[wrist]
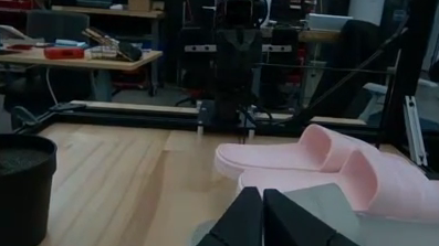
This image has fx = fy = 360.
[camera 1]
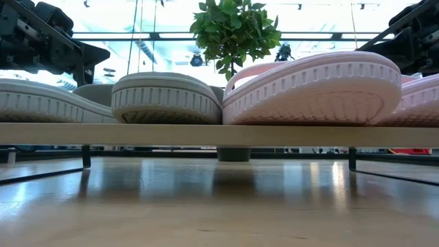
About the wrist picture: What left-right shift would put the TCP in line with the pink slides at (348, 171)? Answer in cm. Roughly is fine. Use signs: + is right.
12
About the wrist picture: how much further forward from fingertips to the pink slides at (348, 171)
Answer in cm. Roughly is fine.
28
